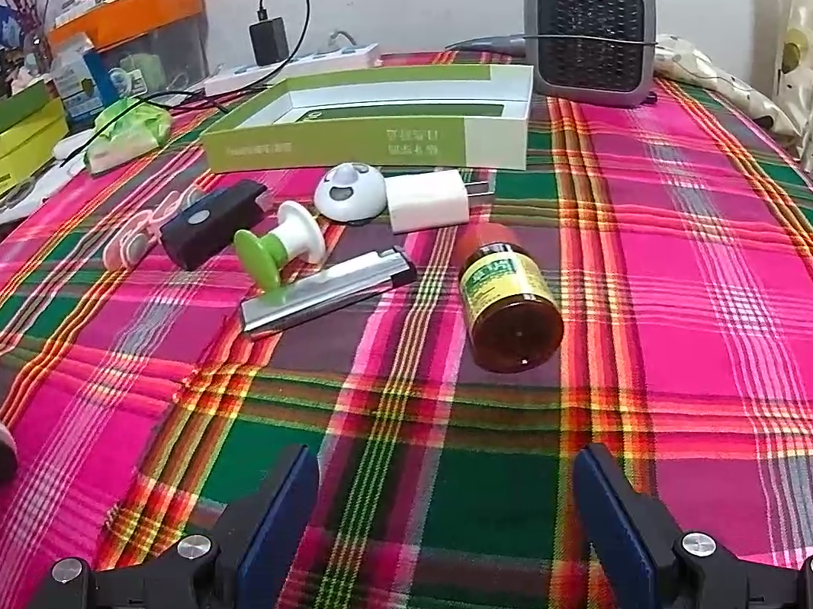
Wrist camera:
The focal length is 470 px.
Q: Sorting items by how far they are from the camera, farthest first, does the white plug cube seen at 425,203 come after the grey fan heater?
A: yes
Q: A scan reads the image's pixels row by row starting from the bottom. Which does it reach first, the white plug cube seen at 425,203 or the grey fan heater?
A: the white plug cube
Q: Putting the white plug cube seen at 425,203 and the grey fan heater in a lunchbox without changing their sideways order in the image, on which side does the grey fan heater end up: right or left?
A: right
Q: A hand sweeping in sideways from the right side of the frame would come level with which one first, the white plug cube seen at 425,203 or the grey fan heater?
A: the grey fan heater
